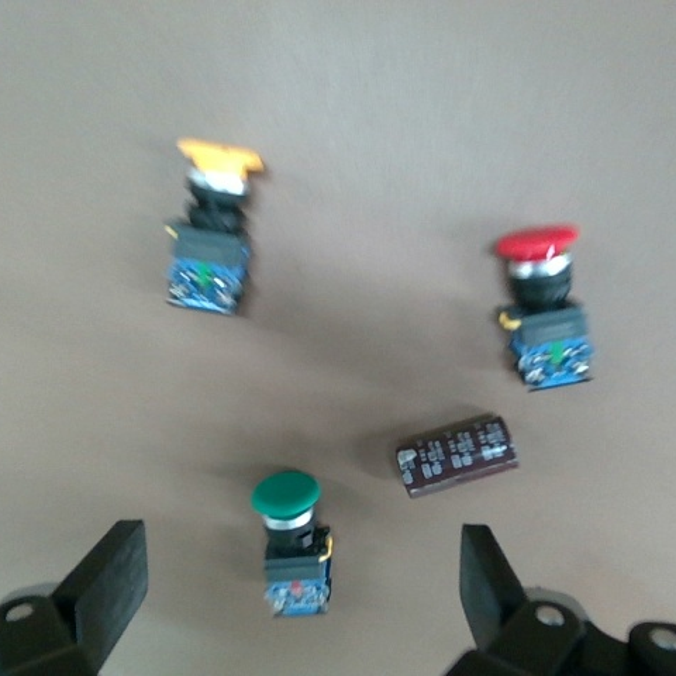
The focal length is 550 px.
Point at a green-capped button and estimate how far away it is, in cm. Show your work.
Pixel: (282, 496)
Endpoints: (257, 509), (315, 480)
Apparent size = √((315 − 257)² + (509 − 480)²) = 65 px
Actual size ≈ 3.6 cm
Depth = focal length × actual size / apparent size = 550 × 3.6 / 65 = 30.5 cm
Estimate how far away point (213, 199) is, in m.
0.262
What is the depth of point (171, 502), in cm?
33.1
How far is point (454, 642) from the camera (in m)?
0.346
